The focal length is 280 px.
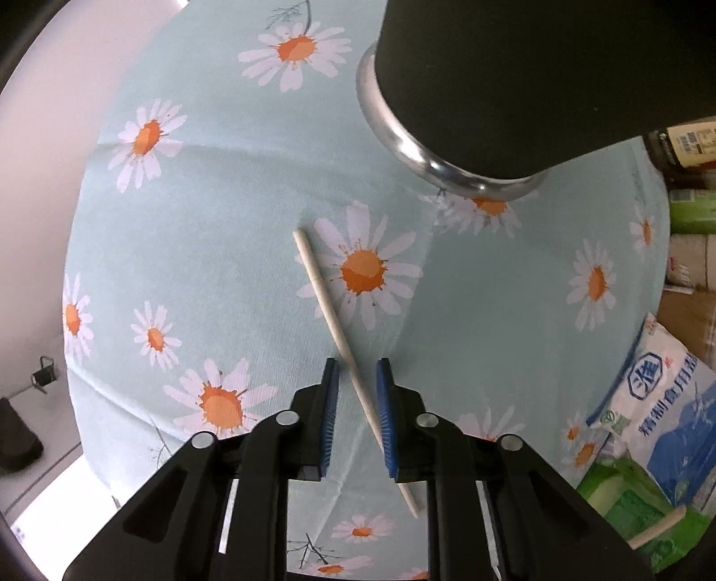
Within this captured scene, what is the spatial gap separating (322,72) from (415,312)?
133 mm

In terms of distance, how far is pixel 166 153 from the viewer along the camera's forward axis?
10.5 centimetres

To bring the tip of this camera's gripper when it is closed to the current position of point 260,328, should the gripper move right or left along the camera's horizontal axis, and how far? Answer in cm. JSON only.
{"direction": "left", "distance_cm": 4.6}

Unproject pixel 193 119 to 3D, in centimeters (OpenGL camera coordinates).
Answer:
(-8.9, 9.6, -10.4)

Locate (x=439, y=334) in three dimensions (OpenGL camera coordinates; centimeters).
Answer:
(3.8, -1.7, -12.8)

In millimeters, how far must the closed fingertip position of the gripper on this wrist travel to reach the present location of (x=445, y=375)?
44

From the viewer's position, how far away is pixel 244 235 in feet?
0.38

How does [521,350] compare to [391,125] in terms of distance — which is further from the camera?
[521,350]

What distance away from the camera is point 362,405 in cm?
13.1

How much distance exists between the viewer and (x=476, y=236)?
12.3cm

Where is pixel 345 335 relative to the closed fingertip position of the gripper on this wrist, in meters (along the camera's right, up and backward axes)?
(-0.006, 0.018, 0.005)

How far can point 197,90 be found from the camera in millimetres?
101

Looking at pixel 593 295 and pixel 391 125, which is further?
pixel 593 295

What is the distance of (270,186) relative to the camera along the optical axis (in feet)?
0.37

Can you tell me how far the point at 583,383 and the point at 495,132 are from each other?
177 mm

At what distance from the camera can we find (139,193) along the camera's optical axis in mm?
107

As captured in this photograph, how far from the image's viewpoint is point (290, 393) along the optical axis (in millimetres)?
128

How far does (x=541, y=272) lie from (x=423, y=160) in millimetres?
87

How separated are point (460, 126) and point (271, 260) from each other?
9.6cm

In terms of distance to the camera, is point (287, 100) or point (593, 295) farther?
point (593, 295)

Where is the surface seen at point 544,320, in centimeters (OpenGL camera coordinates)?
(10.5, -1.2, -13.2)

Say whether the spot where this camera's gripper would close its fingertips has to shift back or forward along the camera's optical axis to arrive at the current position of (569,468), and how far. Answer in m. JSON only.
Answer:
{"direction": "forward", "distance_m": 0.026}

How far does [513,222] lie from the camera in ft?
0.41

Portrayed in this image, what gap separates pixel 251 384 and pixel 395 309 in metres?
0.08

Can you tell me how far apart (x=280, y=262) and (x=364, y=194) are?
1.89 inches
